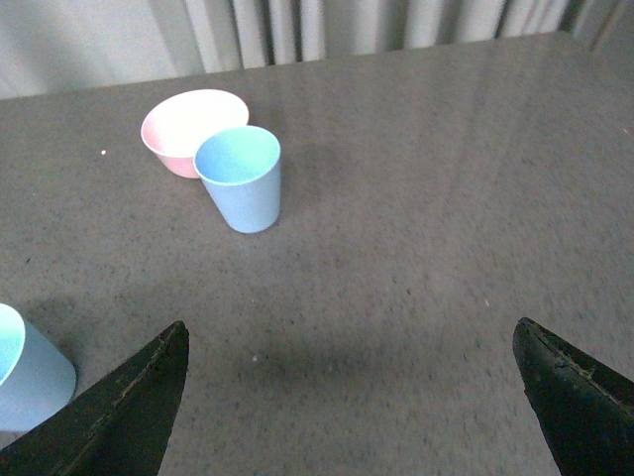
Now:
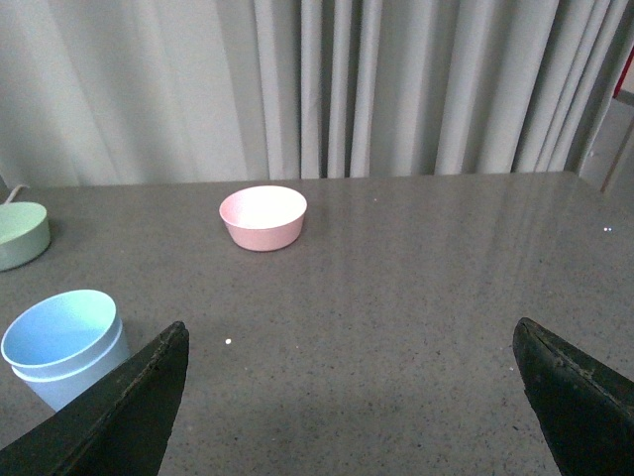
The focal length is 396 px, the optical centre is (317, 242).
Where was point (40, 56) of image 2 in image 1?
out of view
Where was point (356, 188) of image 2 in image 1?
[310, 77]
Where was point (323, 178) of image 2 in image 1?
[270, 65]
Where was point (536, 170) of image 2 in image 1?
[525, 31]
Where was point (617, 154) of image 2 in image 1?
[624, 2]
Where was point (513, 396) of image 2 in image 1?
[488, 336]
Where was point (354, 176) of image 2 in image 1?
[307, 59]
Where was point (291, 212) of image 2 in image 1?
[231, 123]
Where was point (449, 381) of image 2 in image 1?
[420, 325]
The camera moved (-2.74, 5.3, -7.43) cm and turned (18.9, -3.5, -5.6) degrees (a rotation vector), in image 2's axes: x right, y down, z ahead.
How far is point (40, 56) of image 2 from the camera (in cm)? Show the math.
Match in image 1: out of view, so can't triangulate
Depth ~ 59.1 cm
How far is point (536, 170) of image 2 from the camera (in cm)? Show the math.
Match in image 1: (525, 31)
Lens distortion: small
Corrected for the turn = (525, 31) rotated by (-18.9, 3.5, 5.6) degrees = (546, 194)
Disparity in y = 194 - 170 = 24 px
Pixels from centre = 194 - 242 = -48 px
Depth = (focal length * move down - pixels from centre * move ahead) / disparity = (396 * 5.3 - (-48) * (-7.43)) / 24 = (2098.8 - 356.64) / 24 = 1742.16 / 24 = 72.6 cm
